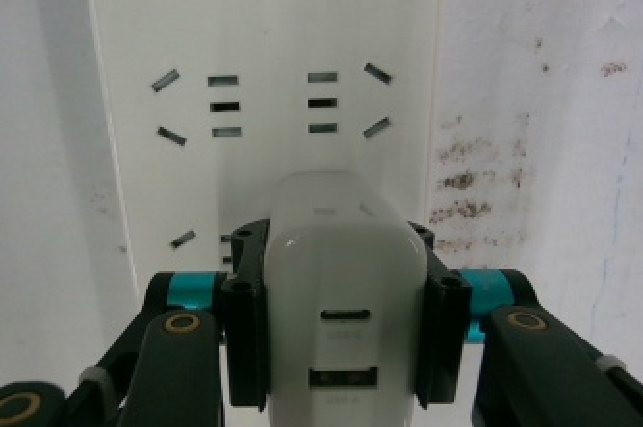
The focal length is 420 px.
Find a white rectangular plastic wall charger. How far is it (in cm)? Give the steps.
Position in the image: (345, 254)
Endpoints: (268, 313), (418, 313)
Size in pixels = 418 - 268 = 150 px
Actual size ~ 2.9 cm
Distance = focal length * actual size / size in pixels = 420 * 2.9 / 150 = 8.1 cm
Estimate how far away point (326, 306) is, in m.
0.08
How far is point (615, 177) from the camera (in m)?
0.15
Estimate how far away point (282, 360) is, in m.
0.08
